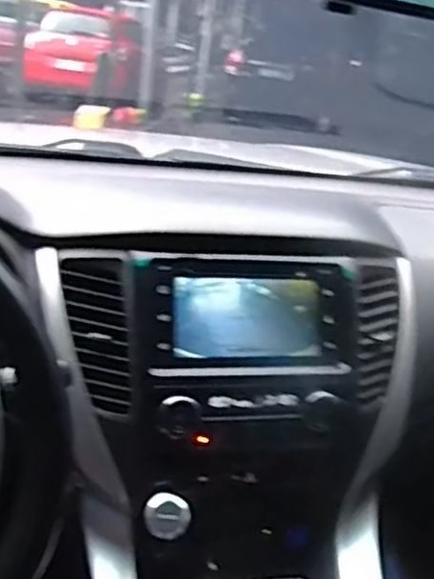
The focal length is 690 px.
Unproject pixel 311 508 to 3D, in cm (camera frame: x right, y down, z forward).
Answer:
(10.2, 23.5, 73.3)

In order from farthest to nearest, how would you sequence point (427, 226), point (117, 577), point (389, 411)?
point (427, 226), point (389, 411), point (117, 577)

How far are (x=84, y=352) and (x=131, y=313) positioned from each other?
5.9 centimetres

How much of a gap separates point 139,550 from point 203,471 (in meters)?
0.103

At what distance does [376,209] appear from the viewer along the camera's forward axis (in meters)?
0.943

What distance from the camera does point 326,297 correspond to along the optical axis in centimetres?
74.1

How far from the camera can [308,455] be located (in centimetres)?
72.0

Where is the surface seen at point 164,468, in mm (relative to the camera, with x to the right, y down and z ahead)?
(-52, 179, 686)

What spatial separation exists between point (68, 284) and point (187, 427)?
18.3 cm

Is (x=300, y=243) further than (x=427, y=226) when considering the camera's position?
No

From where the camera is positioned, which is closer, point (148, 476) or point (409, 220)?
point (148, 476)

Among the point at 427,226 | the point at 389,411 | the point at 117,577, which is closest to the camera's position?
the point at 117,577

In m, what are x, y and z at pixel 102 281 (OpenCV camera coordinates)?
(-0.114, -0.007, 0.689)

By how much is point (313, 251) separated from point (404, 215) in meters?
0.259

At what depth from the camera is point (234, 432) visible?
695 millimetres

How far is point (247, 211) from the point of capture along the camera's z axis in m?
0.858

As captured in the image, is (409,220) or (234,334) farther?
(409,220)

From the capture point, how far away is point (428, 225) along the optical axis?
0.930 m

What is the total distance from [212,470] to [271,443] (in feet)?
0.218

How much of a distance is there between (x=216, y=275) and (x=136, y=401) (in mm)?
152

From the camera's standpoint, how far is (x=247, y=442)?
699 mm

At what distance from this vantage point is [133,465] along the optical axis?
0.681m

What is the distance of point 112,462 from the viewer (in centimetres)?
67.9
